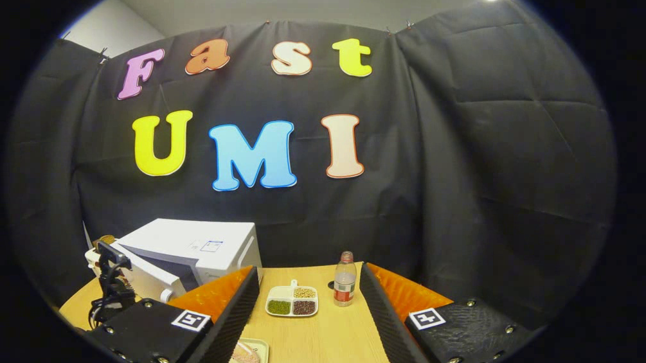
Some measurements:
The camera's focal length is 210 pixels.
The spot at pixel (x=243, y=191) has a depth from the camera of 30 inches.
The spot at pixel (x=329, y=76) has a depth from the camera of 32 inches.
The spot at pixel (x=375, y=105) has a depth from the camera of 33 inches.
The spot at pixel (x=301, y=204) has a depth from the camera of 32 inches.
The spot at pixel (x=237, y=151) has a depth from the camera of 30 inches.
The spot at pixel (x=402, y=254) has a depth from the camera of 34 inches.
